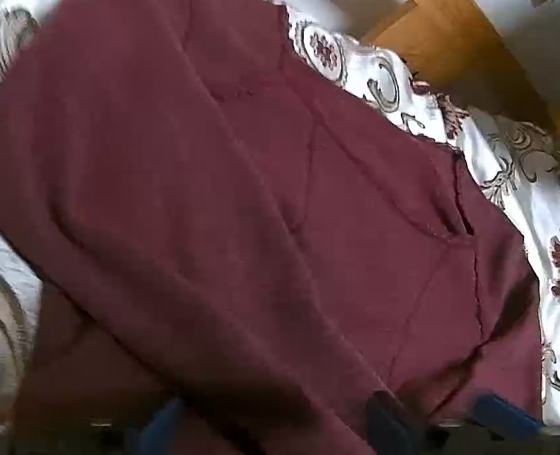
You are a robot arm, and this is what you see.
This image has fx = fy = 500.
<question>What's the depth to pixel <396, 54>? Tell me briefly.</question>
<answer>Its depth is about 49.9 centimeters.</answer>
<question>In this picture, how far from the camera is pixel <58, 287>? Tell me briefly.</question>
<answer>Looks like 16.2 centimeters.</answer>
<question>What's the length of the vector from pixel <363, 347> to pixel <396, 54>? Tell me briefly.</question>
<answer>My estimate is 34.8 centimeters.</answer>
